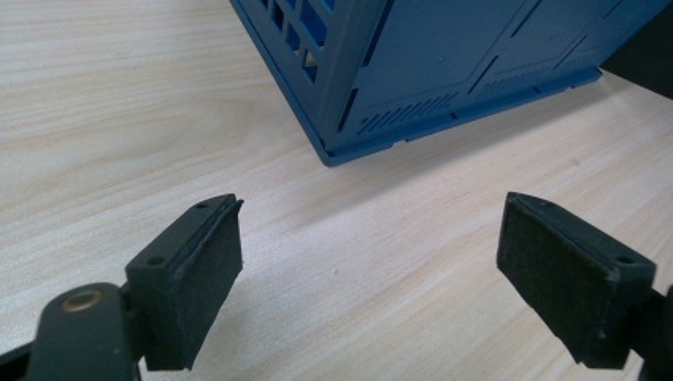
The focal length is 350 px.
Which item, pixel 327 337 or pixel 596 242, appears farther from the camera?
pixel 327 337

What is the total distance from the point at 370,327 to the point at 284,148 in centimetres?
8.8

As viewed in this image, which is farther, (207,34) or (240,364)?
(207,34)

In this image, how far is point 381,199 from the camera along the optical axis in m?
0.164

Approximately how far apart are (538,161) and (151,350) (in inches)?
8.59

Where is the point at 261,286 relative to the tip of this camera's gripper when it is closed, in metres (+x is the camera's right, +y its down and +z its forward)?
(-0.039, 0.029, 0.017)

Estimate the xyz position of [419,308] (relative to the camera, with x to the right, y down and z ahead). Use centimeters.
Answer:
(3.4, 4.9, 14.2)

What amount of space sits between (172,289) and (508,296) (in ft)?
0.481

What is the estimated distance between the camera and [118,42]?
171 mm

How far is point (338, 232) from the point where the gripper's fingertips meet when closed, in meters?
0.039

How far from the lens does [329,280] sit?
0.139 metres

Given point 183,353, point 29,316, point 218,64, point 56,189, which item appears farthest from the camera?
point 218,64

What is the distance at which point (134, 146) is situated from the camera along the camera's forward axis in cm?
14.6

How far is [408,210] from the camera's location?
0.542ft

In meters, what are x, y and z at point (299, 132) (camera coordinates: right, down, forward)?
(-0.019, -0.029, 0.172)

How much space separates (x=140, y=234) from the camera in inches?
5.09

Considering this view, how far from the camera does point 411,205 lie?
6.58 inches

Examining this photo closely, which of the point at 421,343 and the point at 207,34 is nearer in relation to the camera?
the point at 421,343

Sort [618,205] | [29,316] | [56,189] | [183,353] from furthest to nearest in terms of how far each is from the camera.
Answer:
[618,205]
[56,189]
[29,316]
[183,353]

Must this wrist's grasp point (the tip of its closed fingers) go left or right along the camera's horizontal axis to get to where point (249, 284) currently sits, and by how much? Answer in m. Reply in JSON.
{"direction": "left", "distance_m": 0.043}

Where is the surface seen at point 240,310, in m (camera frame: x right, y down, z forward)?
(-0.035, 0.044, 0.125)

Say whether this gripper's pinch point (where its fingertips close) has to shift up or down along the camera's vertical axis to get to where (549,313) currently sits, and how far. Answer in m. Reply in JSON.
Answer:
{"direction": "down", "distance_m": 0.021}

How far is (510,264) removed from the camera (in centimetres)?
9.3

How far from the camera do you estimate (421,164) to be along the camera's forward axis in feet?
0.597

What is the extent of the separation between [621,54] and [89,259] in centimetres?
37.7

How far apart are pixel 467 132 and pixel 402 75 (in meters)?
0.085

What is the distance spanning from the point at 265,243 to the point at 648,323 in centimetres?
11.5
